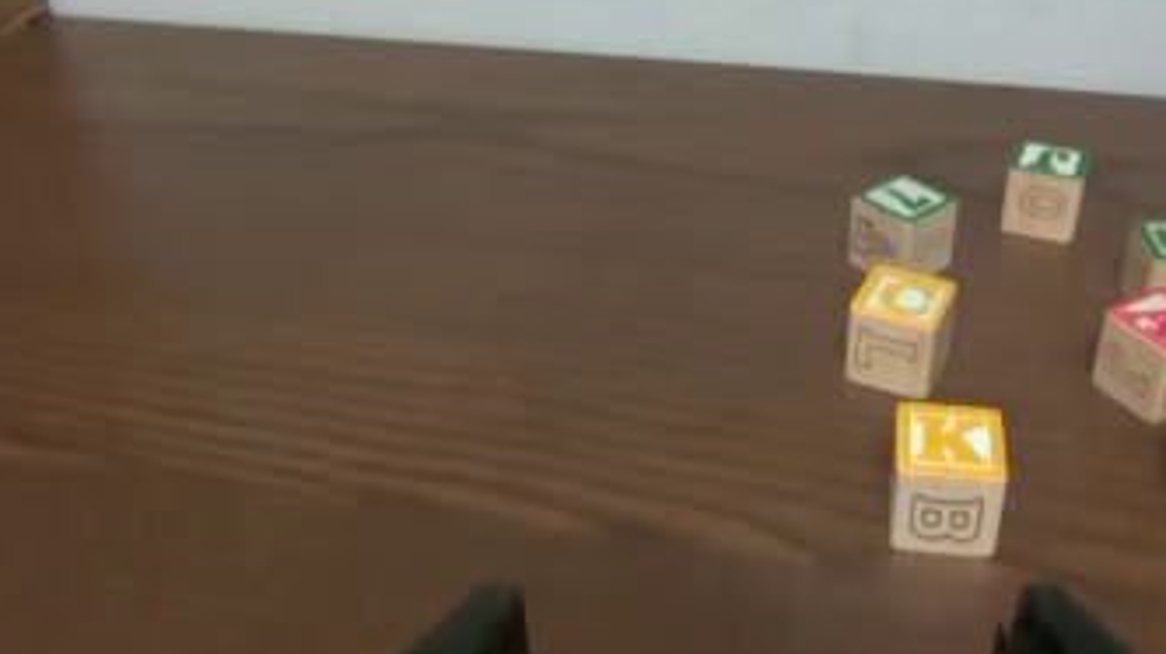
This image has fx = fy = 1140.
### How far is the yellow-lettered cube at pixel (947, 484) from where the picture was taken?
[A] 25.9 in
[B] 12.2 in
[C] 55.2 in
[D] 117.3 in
B

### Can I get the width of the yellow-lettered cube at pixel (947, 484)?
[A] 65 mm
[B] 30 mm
B

